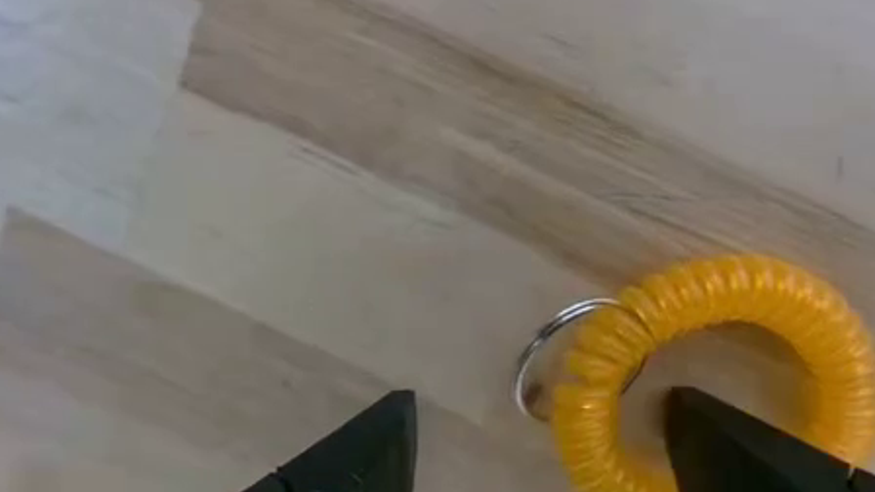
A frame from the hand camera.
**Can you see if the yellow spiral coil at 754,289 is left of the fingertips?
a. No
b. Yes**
a. No

